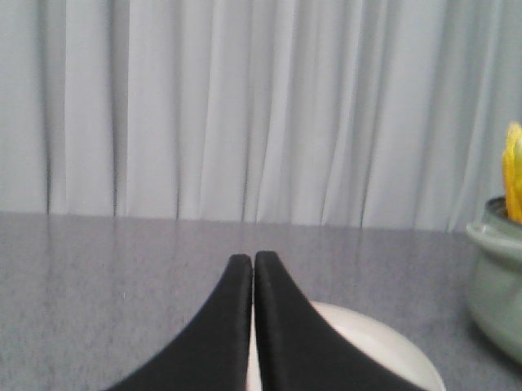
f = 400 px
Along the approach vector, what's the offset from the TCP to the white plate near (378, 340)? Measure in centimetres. 19.8
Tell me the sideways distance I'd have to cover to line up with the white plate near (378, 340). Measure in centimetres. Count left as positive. -12.1
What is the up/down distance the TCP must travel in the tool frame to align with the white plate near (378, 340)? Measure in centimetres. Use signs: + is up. -21.5
